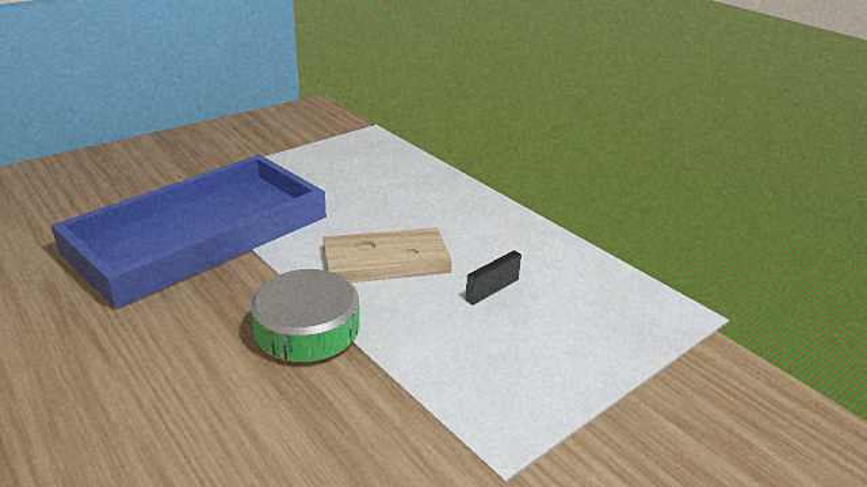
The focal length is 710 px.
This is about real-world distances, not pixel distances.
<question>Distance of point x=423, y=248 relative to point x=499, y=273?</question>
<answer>82 millimeters</answer>
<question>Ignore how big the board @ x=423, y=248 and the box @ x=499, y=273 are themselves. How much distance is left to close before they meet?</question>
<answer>39 millimeters</answer>
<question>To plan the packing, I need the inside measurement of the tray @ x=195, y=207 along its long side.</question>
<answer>207 millimeters</answer>
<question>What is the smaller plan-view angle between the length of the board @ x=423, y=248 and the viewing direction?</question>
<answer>76 deg</answer>
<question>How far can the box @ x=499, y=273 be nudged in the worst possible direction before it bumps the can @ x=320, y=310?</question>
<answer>96 millimeters</answer>
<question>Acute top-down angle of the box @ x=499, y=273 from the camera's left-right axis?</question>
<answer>43 deg</answer>
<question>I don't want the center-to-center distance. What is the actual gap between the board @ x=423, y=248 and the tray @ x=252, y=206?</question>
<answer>45 millimeters</answer>
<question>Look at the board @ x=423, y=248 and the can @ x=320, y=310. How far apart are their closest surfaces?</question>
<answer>22 millimeters</answer>
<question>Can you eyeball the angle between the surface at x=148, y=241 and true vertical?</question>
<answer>90 deg</answer>
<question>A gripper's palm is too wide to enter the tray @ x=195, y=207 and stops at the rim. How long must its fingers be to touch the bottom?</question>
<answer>22 millimeters</answer>
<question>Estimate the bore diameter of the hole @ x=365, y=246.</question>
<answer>19 millimeters</answer>
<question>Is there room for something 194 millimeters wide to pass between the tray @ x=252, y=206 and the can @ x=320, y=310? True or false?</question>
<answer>False</answer>
